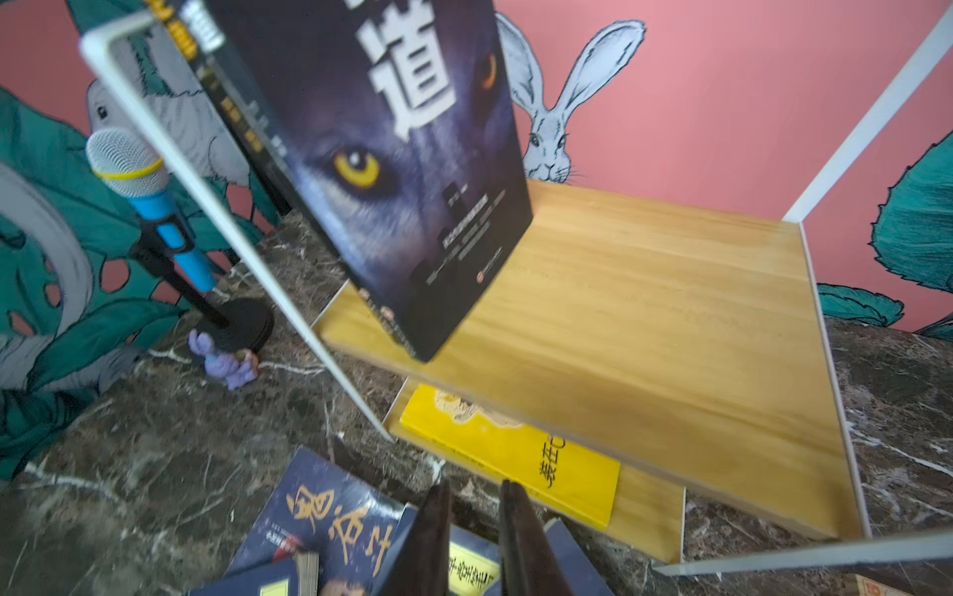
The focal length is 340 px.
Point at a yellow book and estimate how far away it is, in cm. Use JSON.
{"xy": [567, 477], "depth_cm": 30.1}
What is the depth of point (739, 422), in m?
0.165
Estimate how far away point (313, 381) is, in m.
0.441
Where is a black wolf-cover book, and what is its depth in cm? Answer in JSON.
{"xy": [385, 120], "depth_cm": 14.5}
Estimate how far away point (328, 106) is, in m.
0.126
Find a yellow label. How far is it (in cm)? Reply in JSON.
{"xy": [474, 572], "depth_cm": 29.0}
